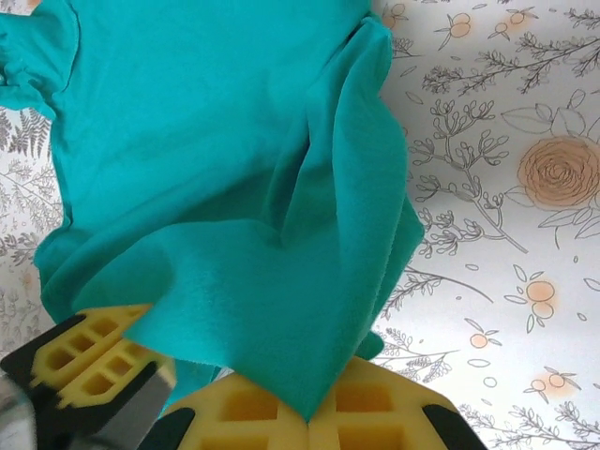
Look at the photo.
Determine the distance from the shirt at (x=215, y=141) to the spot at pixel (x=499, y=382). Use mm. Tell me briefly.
Roughly 250 mm.
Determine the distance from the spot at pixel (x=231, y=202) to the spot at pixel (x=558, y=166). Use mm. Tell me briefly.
Roughly 208 mm.
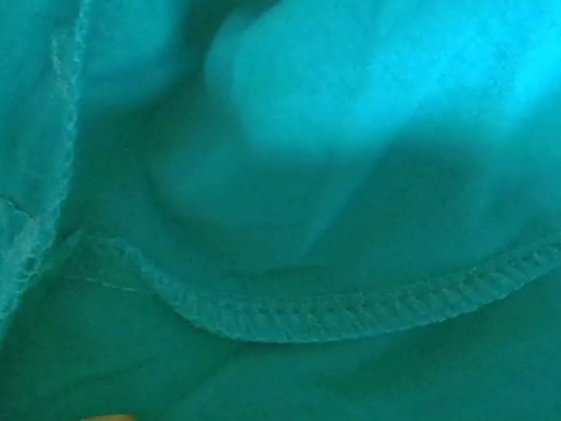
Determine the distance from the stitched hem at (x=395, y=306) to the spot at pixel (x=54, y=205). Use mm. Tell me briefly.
Roughly 52 mm.
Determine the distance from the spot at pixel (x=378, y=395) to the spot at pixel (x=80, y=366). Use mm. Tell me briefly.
Roughly 44 mm.
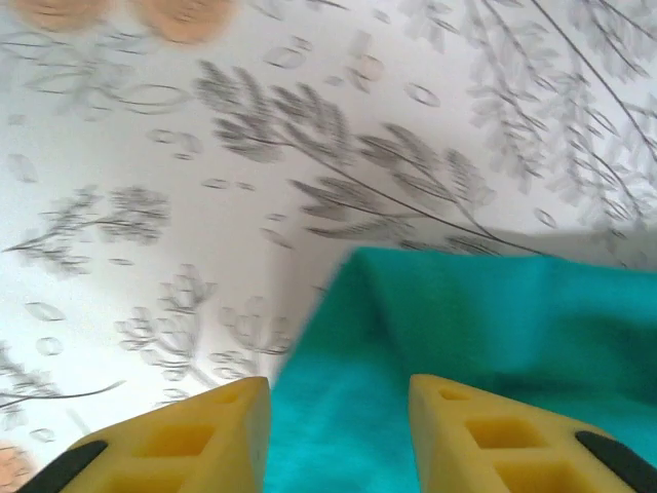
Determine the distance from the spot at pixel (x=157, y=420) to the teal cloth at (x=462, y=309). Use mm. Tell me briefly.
Roughly 78 mm.
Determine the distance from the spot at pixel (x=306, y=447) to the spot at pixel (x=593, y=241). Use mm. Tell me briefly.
Roughly 99 mm.
